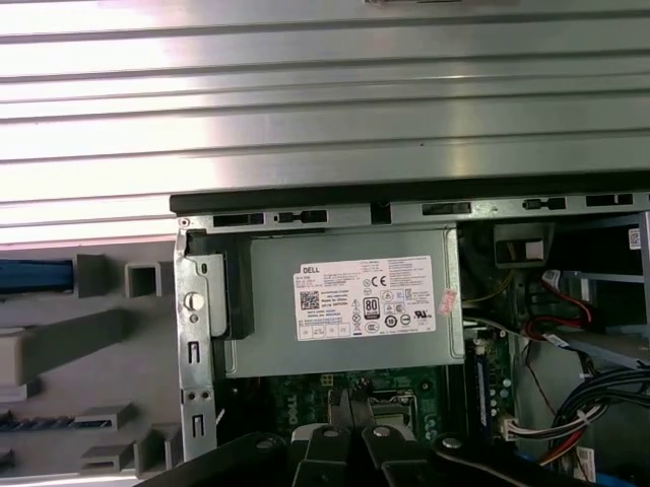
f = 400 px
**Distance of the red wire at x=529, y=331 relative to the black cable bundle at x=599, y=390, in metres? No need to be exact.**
0.06

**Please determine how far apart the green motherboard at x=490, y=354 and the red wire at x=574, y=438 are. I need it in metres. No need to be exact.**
0.09

